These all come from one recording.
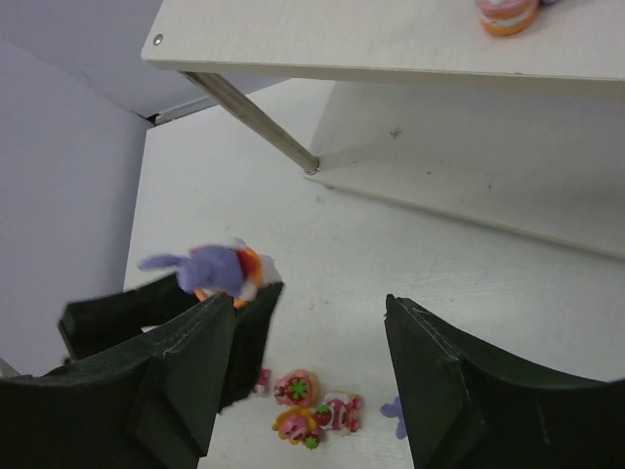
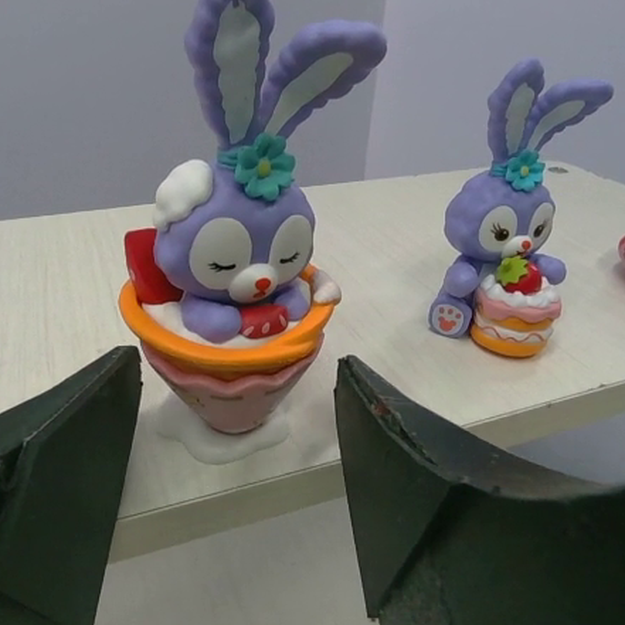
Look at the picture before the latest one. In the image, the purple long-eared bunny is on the left.
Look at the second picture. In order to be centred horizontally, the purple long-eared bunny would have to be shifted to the left.
